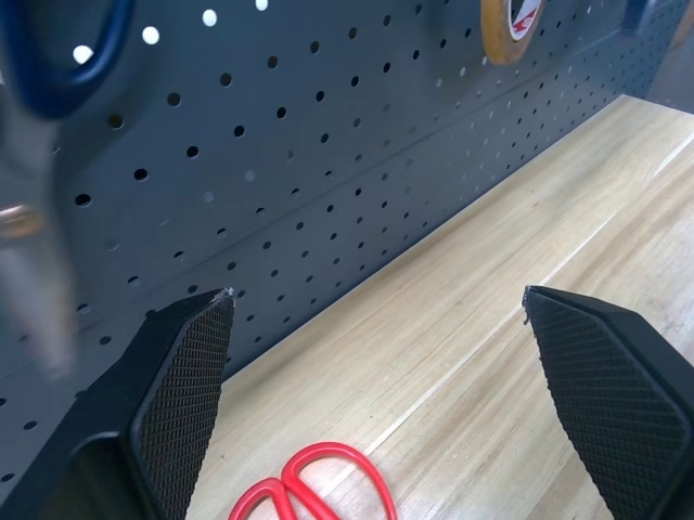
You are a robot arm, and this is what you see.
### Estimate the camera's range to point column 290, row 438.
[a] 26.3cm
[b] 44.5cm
a

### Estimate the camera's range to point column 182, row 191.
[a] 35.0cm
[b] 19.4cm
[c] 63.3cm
b

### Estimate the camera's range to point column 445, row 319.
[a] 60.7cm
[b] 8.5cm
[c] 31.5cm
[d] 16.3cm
c

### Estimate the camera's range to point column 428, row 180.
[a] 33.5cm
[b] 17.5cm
a

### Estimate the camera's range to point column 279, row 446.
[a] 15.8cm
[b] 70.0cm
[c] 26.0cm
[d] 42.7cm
c

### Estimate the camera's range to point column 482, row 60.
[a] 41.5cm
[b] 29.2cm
b

